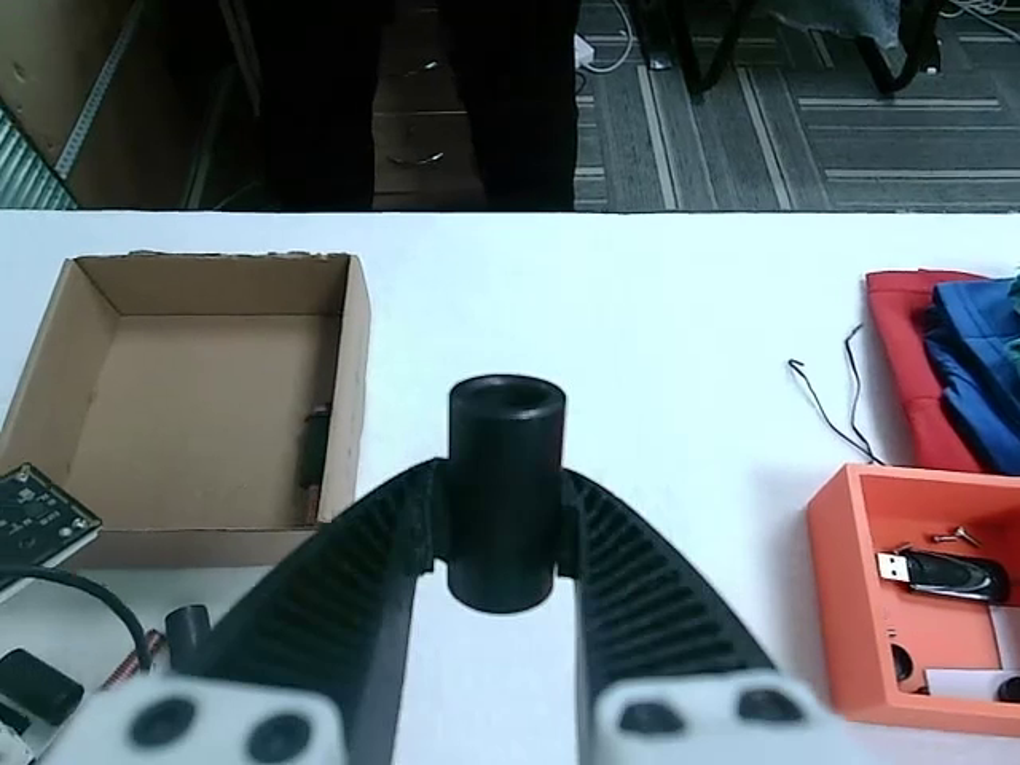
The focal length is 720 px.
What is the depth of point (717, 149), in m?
1.399
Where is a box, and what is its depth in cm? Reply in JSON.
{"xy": [207, 271], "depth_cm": 38.0}
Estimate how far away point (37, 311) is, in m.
0.413
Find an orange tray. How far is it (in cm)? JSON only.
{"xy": [912, 622], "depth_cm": 32.7}
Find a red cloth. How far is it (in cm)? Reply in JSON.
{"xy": [906, 351], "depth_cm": 39.1}
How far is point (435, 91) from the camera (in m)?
1.154
